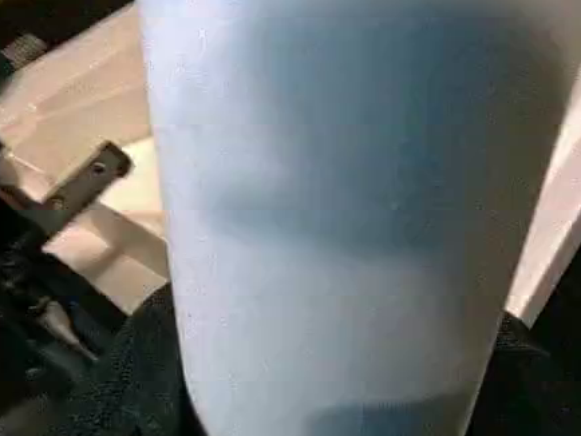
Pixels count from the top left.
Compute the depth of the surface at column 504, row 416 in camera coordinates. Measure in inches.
2.6

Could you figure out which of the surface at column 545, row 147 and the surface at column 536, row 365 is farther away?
surface at column 536, row 365

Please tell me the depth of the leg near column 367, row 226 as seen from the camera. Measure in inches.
1.9

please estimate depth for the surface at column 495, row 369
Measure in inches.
2.9

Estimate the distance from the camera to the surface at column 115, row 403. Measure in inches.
2.5

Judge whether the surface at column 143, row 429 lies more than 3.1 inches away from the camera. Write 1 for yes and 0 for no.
0

